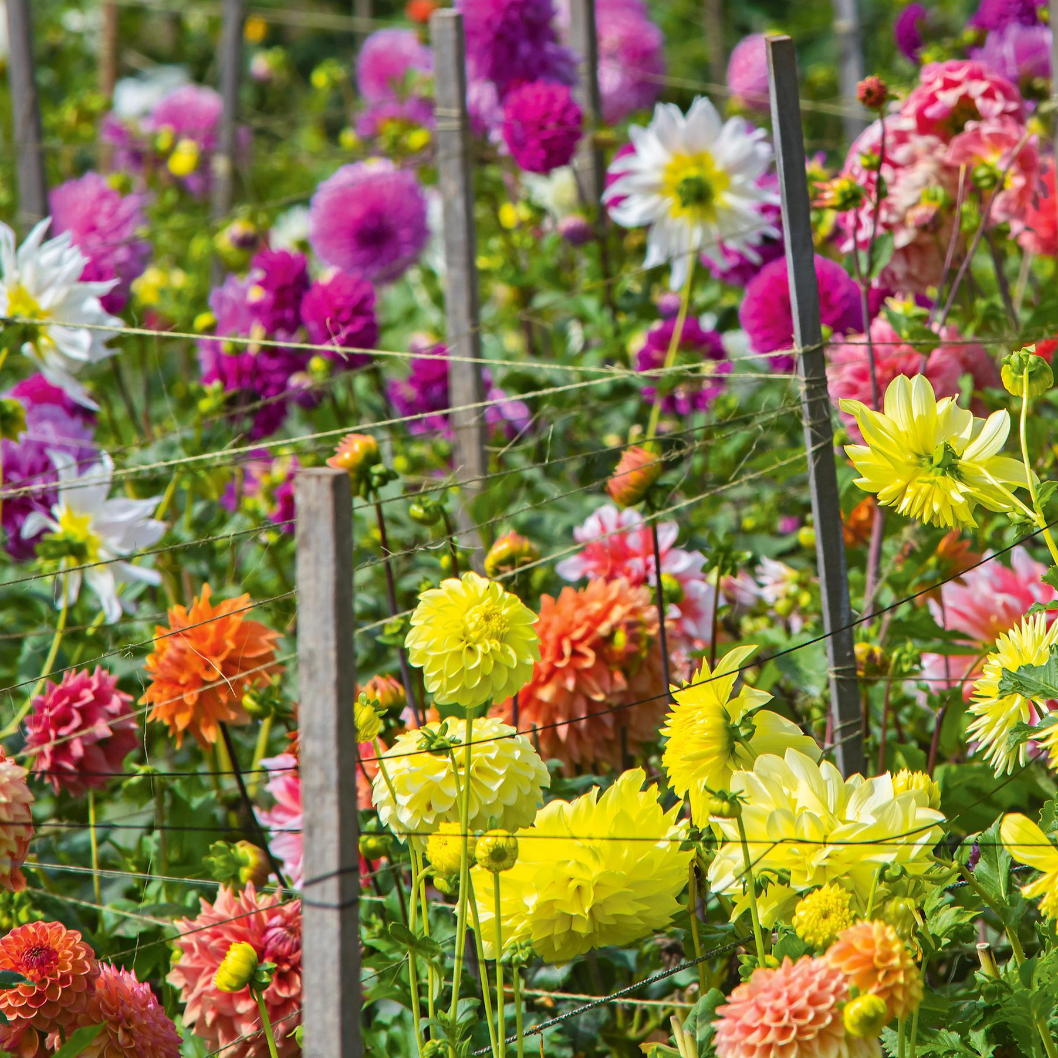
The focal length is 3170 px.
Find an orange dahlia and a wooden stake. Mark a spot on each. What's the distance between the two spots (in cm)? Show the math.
Orange dahlia: pixel (593, 674), depth ≈ 210.6 cm
Wooden stake: pixel (815, 397), depth ≈ 207.5 cm
Gap in the image plane ≈ 23.8 cm
Depth gap = 210.6 − 207.5 = 3.1 cm
Total distance = √(gap in the image plane² + depth gap²) = √(23.8² + 3.1²) = 24.0 cm
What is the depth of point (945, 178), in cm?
239.4
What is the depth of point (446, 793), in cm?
184.3
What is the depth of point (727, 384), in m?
2.577
